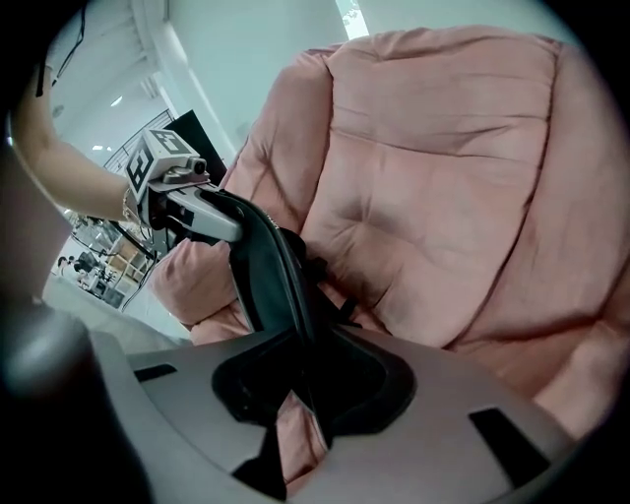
Which of pixel (246, 230) and pixel (370, 213) is the camera farther from? Answer in a sentence.
For pixel (246, 230) versus pixel (370, 213), the deeper object is pixel (370, 213).
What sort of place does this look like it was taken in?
A bright indoor workspace
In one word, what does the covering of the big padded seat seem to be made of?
Fabric
From pixel (225, 220), how far is the pink armchair near (444, 196) in cm? Answer in a sentence.
The distance of pixel (225, 220) from the pink armchair near (444, 196) is about 26.5 centimetres.
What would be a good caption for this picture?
A hand-held gripper works with a black item in front of a cushioned pink armchair.
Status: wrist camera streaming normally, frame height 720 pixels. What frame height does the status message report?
The status message reports a frame height of 720 pixels.
